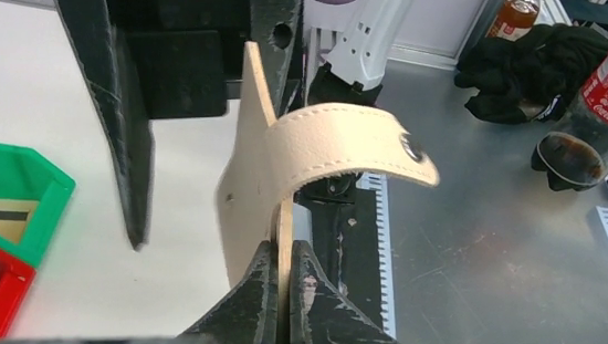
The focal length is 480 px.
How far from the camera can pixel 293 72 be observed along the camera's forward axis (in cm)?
21.0

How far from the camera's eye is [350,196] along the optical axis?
665mm

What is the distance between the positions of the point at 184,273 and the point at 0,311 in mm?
185

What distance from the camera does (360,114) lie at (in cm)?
12.8

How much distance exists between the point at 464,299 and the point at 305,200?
238mm

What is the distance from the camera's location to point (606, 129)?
65.2 centimetres

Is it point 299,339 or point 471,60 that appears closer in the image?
point 299,339

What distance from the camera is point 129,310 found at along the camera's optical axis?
0.509 meters

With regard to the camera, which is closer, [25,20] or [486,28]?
[25,20]

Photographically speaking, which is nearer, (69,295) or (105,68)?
(105,68)

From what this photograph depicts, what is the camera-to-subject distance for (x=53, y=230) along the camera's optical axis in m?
0.530

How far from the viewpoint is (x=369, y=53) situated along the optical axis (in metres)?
0.564

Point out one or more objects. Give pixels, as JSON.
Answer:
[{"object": "tan panel", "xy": [249, 199]}]

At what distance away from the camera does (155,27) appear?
0.198 meters

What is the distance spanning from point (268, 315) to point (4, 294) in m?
0.478

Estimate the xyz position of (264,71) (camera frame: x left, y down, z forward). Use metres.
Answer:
(0.015, -0.038, 0.183)

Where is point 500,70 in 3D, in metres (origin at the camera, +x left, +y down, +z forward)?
(-0.334, -0.173, 0.828)

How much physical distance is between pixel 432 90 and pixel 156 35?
72.9cm
